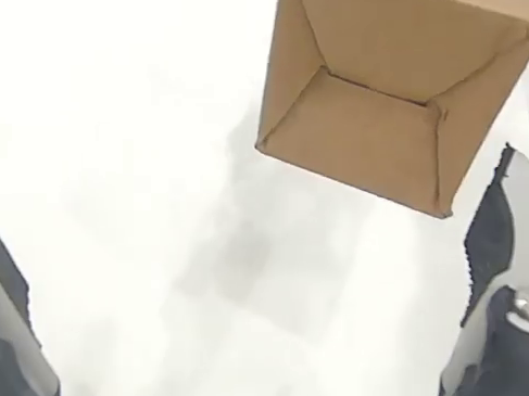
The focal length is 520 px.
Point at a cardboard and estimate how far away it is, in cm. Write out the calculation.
Pixel: (405, 34)
Edge pixels: (274, 28), (509, 92)
Size in pixels = sqrt((509 - 274)**2 + (92 - 28)**2) = 244 px
Actual size ~ 7.8 cm
Depth = focal length * actual size / size in pixels = 520 * 7.8 / 244 = 16.6 cm
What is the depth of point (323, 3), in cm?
17.0
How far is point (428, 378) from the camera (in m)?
0.359
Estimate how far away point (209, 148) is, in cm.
43.9
